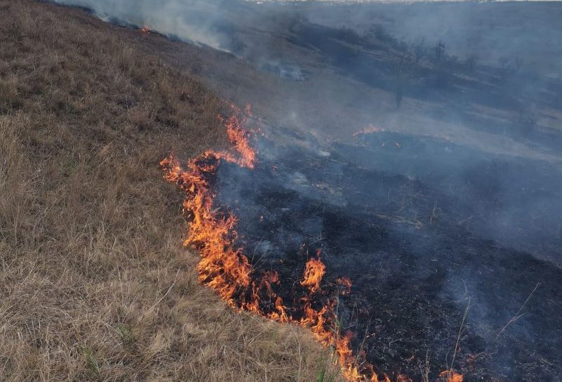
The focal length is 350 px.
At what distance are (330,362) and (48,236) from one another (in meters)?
3.09

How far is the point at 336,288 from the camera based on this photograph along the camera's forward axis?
4.22 m

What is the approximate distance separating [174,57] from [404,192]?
33.6 ft

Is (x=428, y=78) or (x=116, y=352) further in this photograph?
(x=428, y=78)

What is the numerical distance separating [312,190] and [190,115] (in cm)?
361

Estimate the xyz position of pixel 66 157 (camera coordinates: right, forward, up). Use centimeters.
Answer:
(-312, 514, 49)

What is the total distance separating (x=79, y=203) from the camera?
14.2 ft

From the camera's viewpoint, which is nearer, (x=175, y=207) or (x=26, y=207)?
(x=26, y=207)

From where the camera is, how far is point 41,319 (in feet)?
8.84

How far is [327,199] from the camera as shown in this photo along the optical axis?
6820mm

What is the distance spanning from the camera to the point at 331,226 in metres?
5.63

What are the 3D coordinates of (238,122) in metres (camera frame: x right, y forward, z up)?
(-1.18, 9.84, 1.91)

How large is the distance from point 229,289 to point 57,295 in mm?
1652

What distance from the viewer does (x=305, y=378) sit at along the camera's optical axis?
279 cm

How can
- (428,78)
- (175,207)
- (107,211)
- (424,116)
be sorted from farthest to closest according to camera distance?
(428,78) → (424,116) → (175,207) → (107,211)

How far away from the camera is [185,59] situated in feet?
45.8

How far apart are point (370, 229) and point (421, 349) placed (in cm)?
236

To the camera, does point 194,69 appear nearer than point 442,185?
No

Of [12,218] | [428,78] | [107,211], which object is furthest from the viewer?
[428,78]

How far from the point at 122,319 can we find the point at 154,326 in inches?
10.1

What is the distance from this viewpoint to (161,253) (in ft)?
13.6

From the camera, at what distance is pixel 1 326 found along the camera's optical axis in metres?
2.50

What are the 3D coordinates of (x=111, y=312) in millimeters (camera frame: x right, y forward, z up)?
(-1391, 2898, -999)
